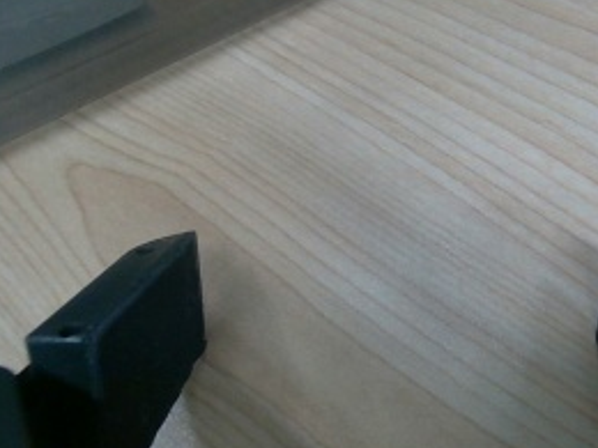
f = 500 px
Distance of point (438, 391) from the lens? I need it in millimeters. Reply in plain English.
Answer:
The camera is separated from point (438, 391) by 93 mm.
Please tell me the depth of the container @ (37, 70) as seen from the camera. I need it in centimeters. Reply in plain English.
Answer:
The container @ (37, 70) has a depth from the camera of 14.1 cm.
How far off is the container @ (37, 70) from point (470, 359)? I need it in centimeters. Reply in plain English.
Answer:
The vector from point (470, 359) to the container @ (37, 70) has a length of 13.1 cm.
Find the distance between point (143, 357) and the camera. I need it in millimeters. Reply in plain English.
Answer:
The z-distance from the camera to point (143, 357) is 73 mm.
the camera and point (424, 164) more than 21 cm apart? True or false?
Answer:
false
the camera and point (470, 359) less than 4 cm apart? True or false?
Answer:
false
